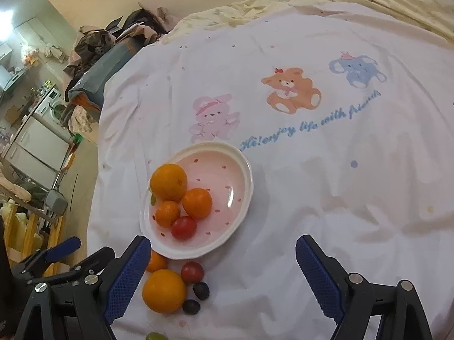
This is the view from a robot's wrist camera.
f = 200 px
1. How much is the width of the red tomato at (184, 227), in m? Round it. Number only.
0.03
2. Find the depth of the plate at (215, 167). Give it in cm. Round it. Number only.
33
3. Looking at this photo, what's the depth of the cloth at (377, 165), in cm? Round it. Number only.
21
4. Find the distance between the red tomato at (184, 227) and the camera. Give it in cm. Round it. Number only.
28
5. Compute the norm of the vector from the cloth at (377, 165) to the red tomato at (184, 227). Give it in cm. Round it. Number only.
28
